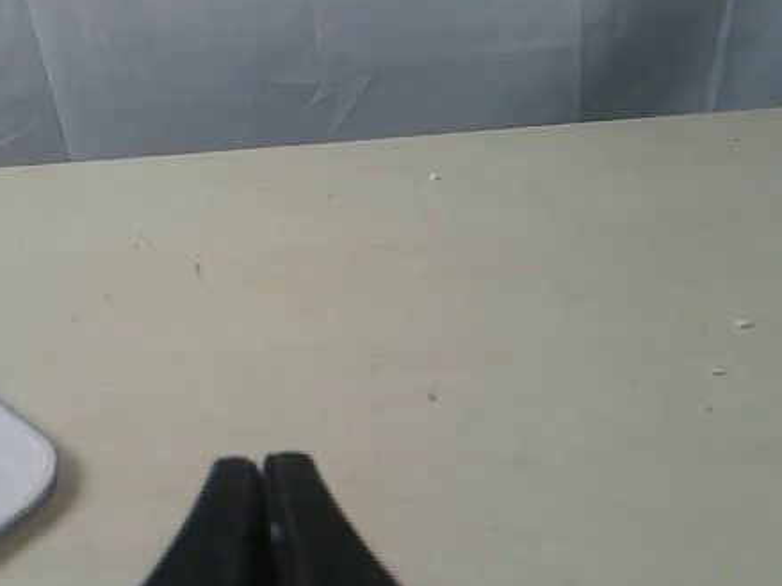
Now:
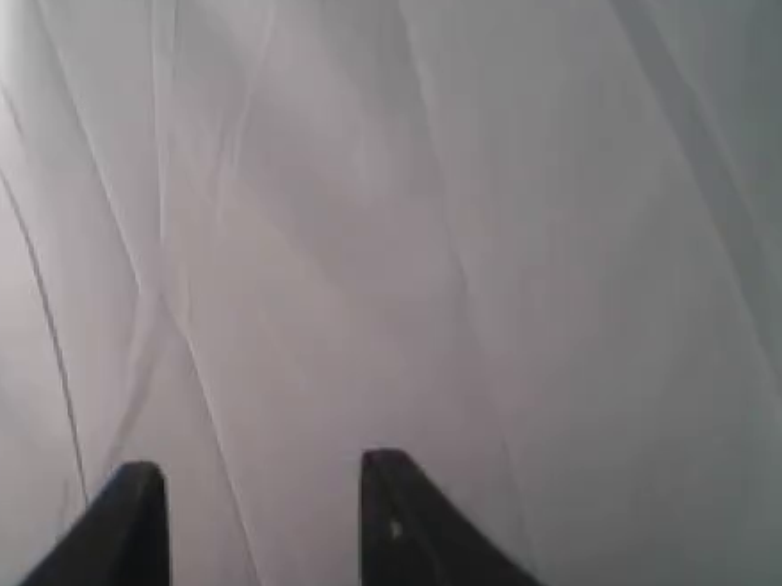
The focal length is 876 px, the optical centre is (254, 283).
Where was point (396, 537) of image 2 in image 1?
on the gripper
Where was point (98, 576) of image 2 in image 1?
on the gripper
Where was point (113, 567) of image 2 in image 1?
on the gripper
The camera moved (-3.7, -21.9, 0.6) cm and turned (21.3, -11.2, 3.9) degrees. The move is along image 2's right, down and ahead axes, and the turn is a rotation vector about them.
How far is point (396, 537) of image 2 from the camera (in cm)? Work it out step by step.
In image 1: it moves with the camera, so can't triangulate
Depth by eye ≈ 9.6 cm
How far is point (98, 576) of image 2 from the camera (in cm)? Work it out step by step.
In image 1: it moves with the camera, so can't triangulate
Depth by eye ≈ 8.6 cm
